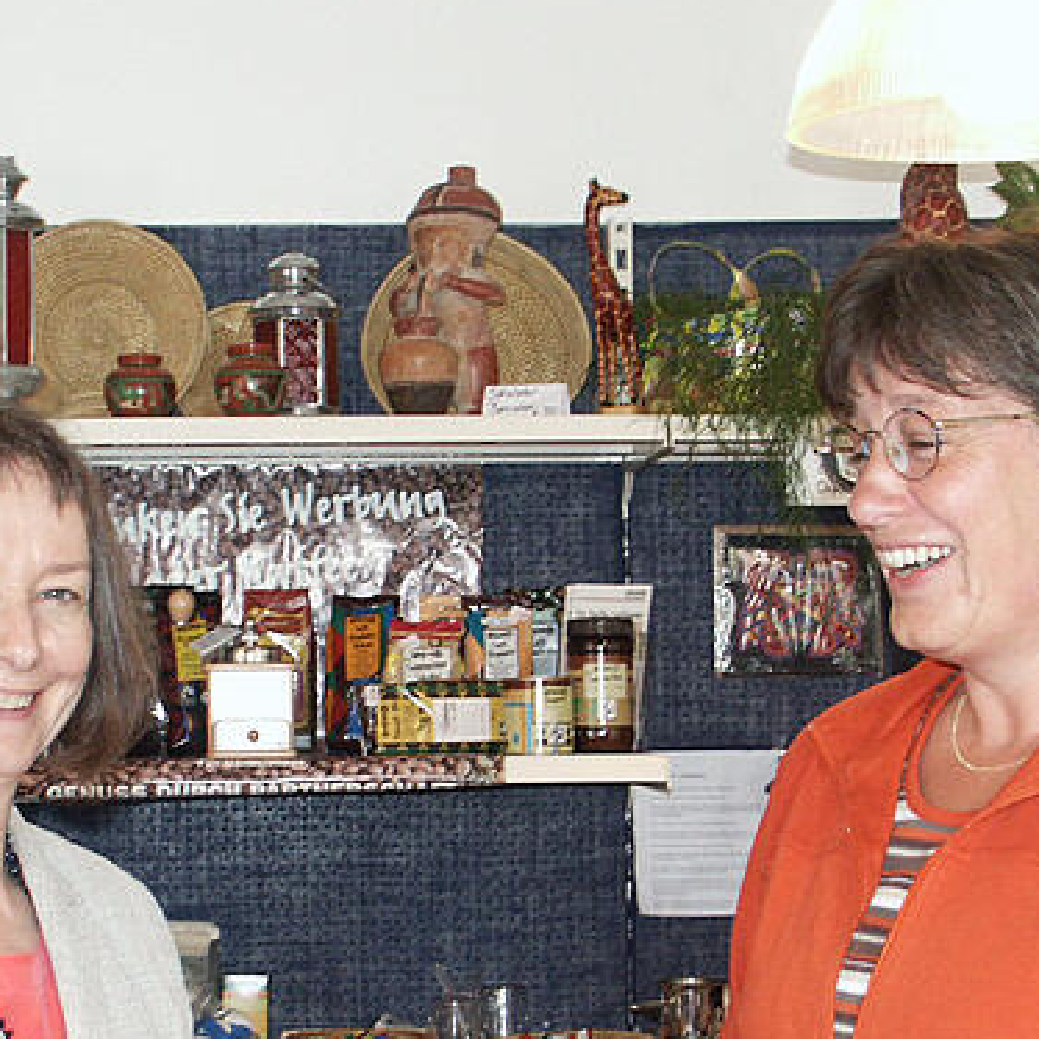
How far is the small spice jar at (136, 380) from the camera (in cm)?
347.0
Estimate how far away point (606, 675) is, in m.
3.458
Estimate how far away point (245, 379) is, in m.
3.415
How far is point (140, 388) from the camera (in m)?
3.428
